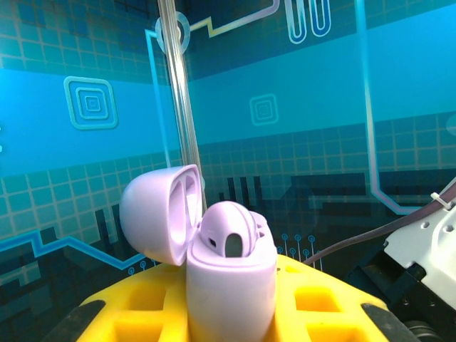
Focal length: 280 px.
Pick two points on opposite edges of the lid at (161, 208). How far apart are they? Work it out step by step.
Physical size ≈ 2.3 cm
Opposite edges: (161, 169), (161, 261)
Size in pixels = 261 − 169 = 92 px
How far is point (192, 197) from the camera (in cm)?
8.4
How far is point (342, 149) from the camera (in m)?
0.64
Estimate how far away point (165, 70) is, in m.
0.82
